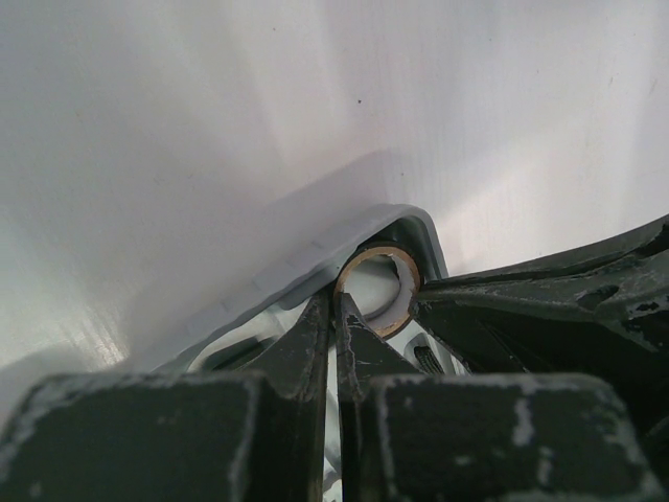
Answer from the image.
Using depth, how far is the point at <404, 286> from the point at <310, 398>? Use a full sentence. The distance from the point at <404, 286> to the point at <310, 398> is 109 mm.
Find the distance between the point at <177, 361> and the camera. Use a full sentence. As far as I can tell, the point at <177, 361> is 127 mm from the camera.
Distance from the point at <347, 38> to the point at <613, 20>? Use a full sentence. The point at <613, 20> and the point at <347, 38> are 158 mm apart.
